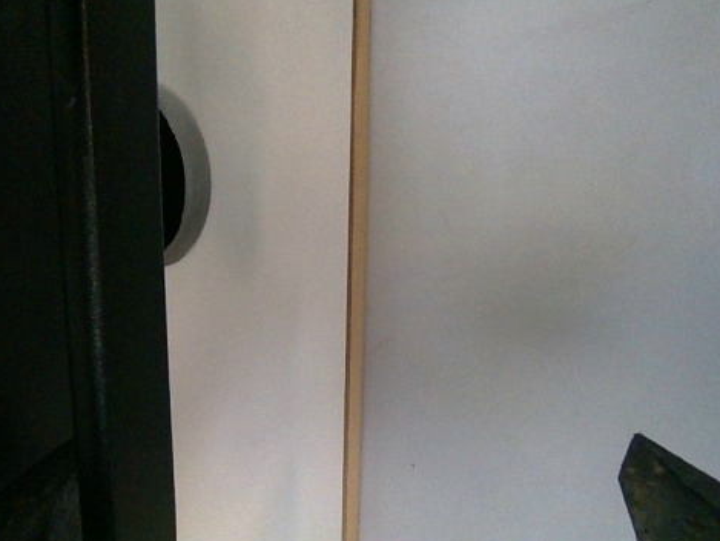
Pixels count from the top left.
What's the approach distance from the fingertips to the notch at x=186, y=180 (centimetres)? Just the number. 6.6
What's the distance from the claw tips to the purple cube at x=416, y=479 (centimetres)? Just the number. Not in view
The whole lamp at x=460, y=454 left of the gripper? Not in the image
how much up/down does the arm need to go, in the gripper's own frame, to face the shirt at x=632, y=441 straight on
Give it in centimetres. Not in this picture
